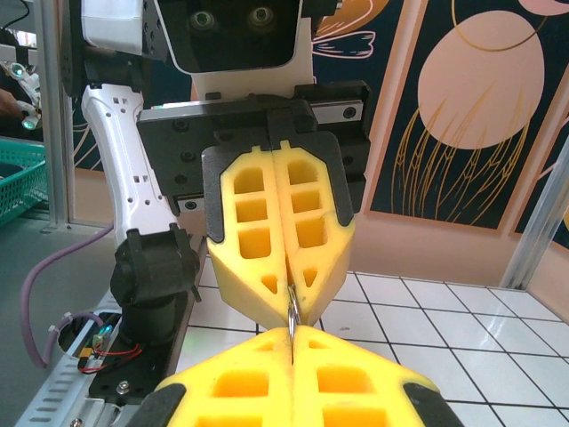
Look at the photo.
- Please compute the straight-line distance between the spot at x=340, y=35 and the spot at x=350, y=78.
(A) 0.04 m (B) 0.08 m (C) 0.15 m (D) 0.02 m
- (B) 0.08 m
- depth of the spot at x=350, y=78
(A) 0.39 m (B) 0.65 m
- (B) 0.65 m
- Let me know the depth of the spot at x=289, y=45.
(A) 0.26 m (B) 0.12 m
- (B) 0.12 m
- I want to know how far the spot at x=299, y=118 is from the camera.
(A) 0.14 m (B) 0.25 m (C) 0.45 m (D) 0.79 m
- (A) 0.14 m
- please estimate depth for the spot at x=231, y=371
(A) 0.07 m (B) 0.04 m (C) 0.13 m (D) 0.02 m
- (A) 0.07 m
